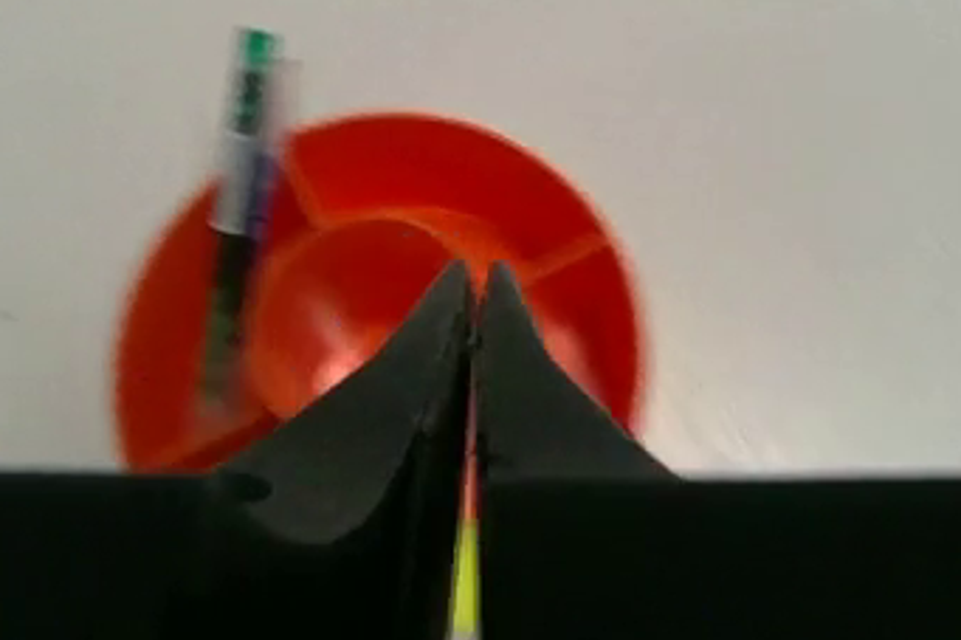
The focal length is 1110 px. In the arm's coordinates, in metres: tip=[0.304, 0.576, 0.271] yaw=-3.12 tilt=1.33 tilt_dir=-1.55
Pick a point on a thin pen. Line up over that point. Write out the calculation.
Thin pen: pixel (235, 193)
Where the gripper would land: (515, 528)
Error right in the picture ≈ -0.084 m
Error up in the picture ≈ 0.086 m
Picture right, in the arm's axes = (cos(yaw), sin(yaw)) = (cos(-3.12), sin(-3.12)) = (-1.000, -0.022)
Picture up, in the arm's axes = (-sin(yaw), cos(yaw)) = (0.022, -1.000)
Move = error right × picture right + error up × picture up = -0.084 × (-1.000, -0.022) + 0.086 × (0.022, -1.000) = (0.086, -0.084) m
Goal = tip + move = (0.304, 0.576) + (0.086, -0.084) = (0.390, 0.492) m
Distance to move = √(0.086² + (-0.084)²) = 0.120 m
Already lined up (within 0.02 m)? 0.120 ≥ 0.02, so no
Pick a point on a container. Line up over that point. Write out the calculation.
Container: pixel (567, 288)
Where the gripper would land: (515, 528)
Error right in the picture ≈ 0.016 m
Error up in the picture ≈ 0.058 m
Picture right, in the arm's axes = (cos(yaw), sin(yaw)) = (cos(-3.12), sin(-3.12)) = (-1.000, -0.022)
Picture up, in the arm's axes = (-sin(yaw), cos(yaw)) = (0.022, -1.000)
Move = error right × picture right + error up × picture up = 0.016 × (-1.000, -0.022) + 0.058 × (0.022, -1.000) = (-0.015, -0.058) m
Goal = tip + move = (0.304, 0.576) + (-0.015, -0.058) = (0.289, 0.518) m
Distance to move = √((-0.015)² + (-0.058)²) = 0.060 m
Already lined up (within 0.02 m)? 0.060 ≥ 0.02, so no
